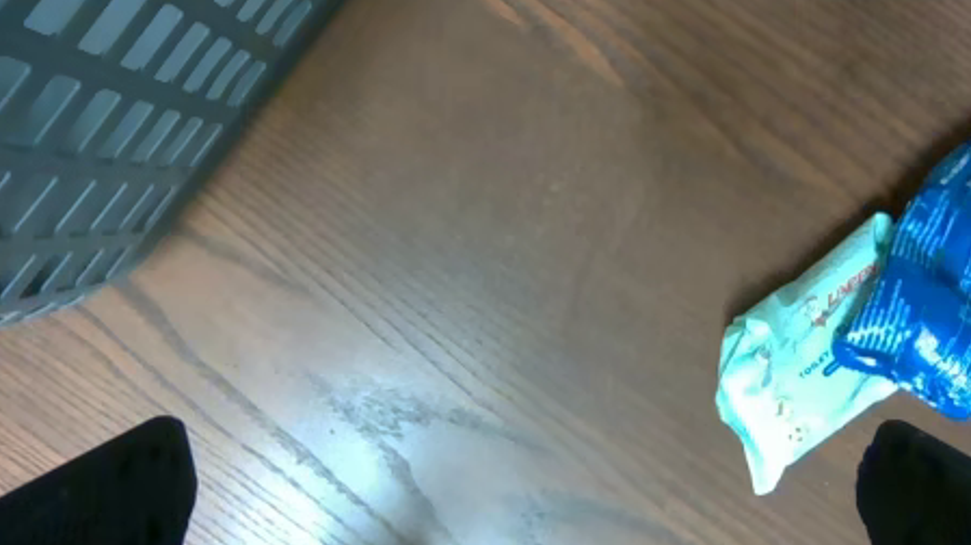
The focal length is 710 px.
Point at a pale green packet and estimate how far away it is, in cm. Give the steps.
Location: (788, 396)
Opposite edges: (773, 294), (864, 407)
Size in the image = √((864 - 773)² + (407 - 294)²) = 145 px
Physical size ≈ 6.5 cm
Depth = focal length × physical size / size in the image = 710 × 6.5 / 145 = 31.8 cm
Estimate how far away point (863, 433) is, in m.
0.35
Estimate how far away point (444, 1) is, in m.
0.38
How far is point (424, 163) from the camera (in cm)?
37.7
